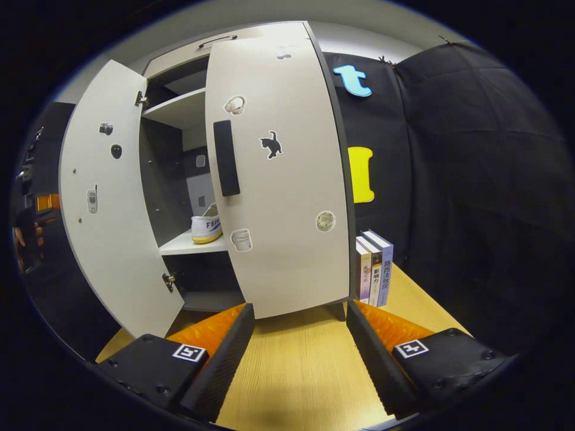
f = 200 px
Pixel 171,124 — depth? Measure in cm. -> Its depth is about 49.8 cm.
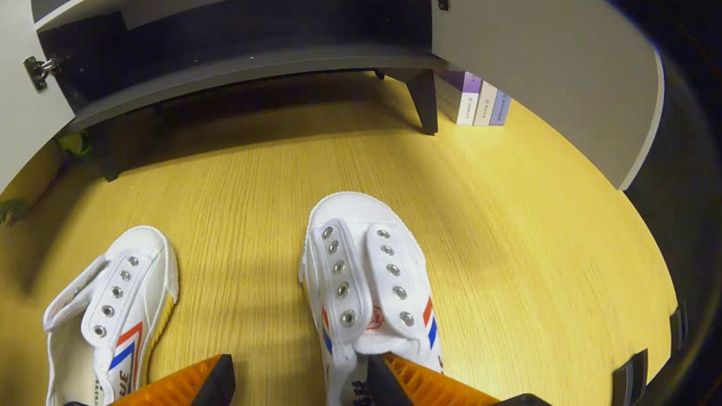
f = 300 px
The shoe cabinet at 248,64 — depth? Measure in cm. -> Its depth is about 25.9 cm.
